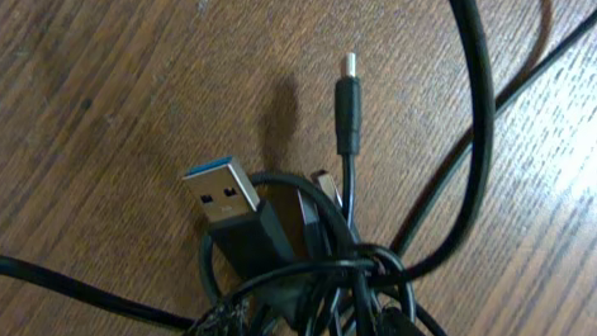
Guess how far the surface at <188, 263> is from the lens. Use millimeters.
129 mm or so.

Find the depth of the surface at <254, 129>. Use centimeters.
Estimated at 13.2 cm.

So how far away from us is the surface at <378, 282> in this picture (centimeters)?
Approximately 10.7 cm.

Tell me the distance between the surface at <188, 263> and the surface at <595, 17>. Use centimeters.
The distance is about 17.0 cm.

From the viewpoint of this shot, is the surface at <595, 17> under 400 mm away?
yes

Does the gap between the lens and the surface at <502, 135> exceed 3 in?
yes

